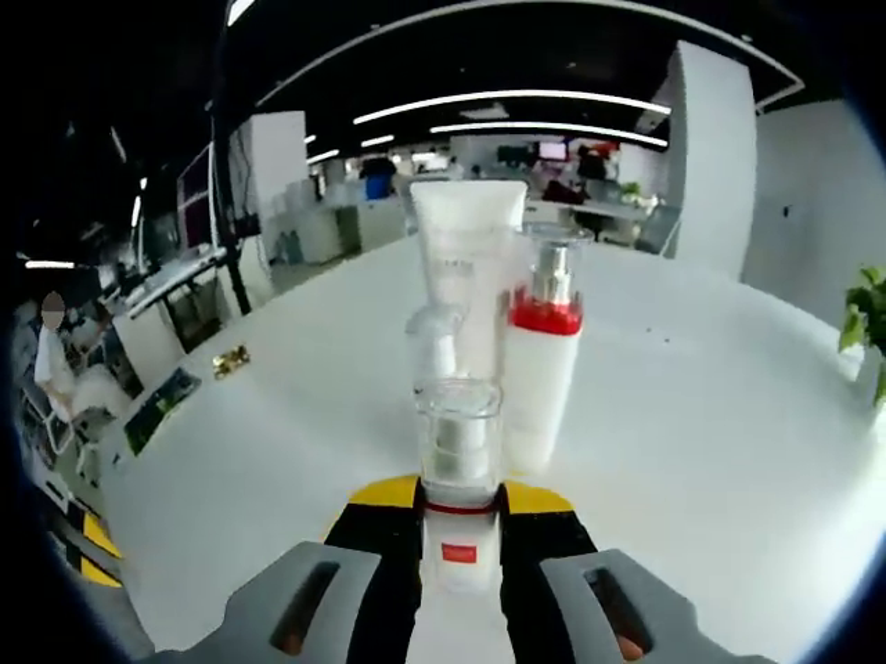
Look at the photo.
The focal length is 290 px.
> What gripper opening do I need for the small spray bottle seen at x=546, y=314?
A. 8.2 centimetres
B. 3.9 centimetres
B
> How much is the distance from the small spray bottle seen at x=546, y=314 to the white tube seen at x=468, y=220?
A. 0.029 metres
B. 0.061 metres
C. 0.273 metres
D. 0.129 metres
B
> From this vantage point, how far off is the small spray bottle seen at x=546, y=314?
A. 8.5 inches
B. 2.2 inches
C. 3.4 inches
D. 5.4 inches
D
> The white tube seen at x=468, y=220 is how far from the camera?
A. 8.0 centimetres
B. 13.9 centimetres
B
